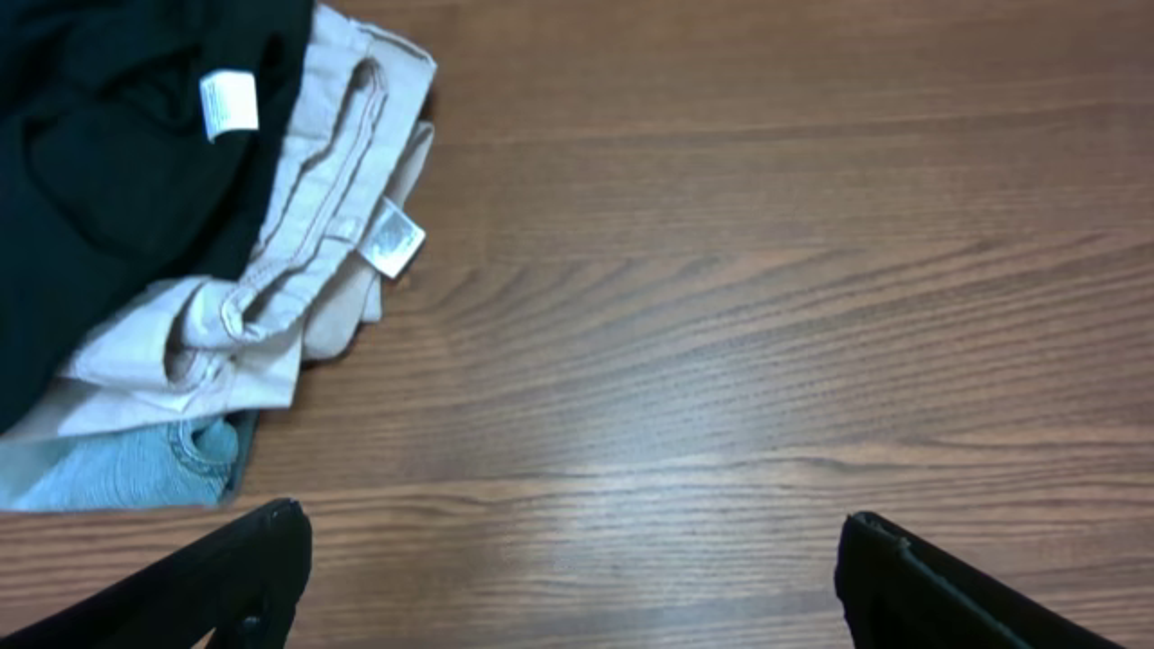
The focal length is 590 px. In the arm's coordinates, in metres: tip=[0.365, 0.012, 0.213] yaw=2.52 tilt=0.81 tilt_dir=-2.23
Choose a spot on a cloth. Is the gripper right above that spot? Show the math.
Cloth: pixel (166, 466)
Spot straight below the gripper: (557, 537)
Offset right in the image ~ -0.179 m
Offset up in the image ~ 0.028 m
Image right, in the arm's axes = (cos(yaw), sin(yaw)) = (cos(2.52), sin(2.52)) = (-0.813, 0.582)
Image up, in the arm's axes = (-sin(yaw), cos(yaw)) = (-0.582, -0.813)
Move = offset right * image right + offset up * image up = -0.179 * (-0.813, 0.582) + 0.028 * (-0.582, -0.813) = (0.129, -0.127) m
New position = tip + move = (0.365, 0.012) + (0.129, -0.127) = (0.494, -0.115) m
Length of the move = sqrt(0.129**2 + (-0.127)**2) = 0.181 m
Lined up (within 0.02 m)? 0.181 >= 0.02, so no
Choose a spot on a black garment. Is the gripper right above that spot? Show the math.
Black garment: pixel (134, 199)
Spot straight below the gripper: (557, 537)
Offset right in the image ~ -0.187 m
Offset up in the image ~ 0.136 m
Image right, in the arm's axes = (cos(yaw), sin(yaw)) = (cos(2.52), sin(2.52)) = (-0.813, 0.582)
Image up, in the arm's axes = (-sin(yaw), cos(yaw)) = (-0.582, -0.813)
Move = offset right * image right + offset up * image up = -0.187 * (-0.813, 0.582) + 0.136 * (-0.582, -0.813) = (0.073, -0.219) m
New position = tip + move = (0.365, 0.012) + (0.073, -0.219) = (0.438, -0.207) m
Length of the move = sqrt(0.073**2 + (-0.219)**2) = 0.231 m
Lined up (within 0.02 m)? 0.231 >= 0.02, so no
